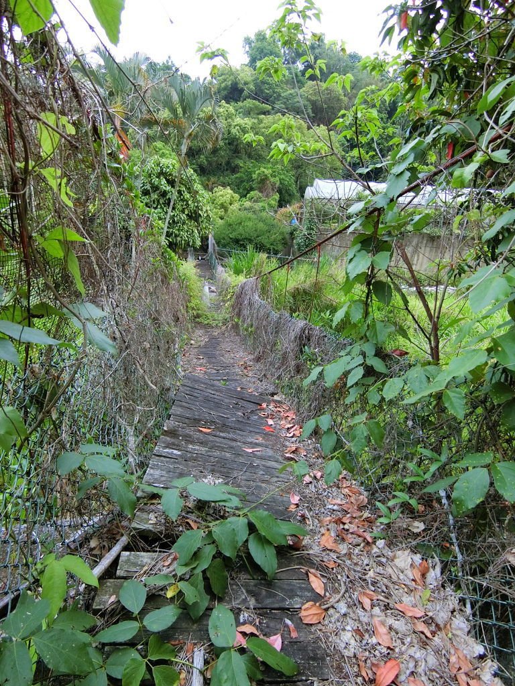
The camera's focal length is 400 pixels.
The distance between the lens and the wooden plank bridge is 2.55m.
